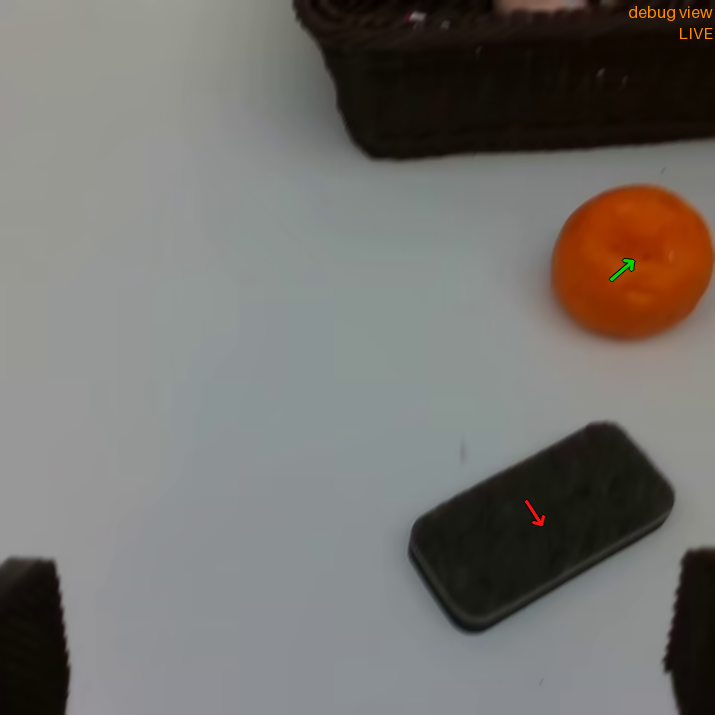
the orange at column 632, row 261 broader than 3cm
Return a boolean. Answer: true
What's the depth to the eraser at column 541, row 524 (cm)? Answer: 37.8cm
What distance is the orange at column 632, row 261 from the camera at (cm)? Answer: 42.0cm
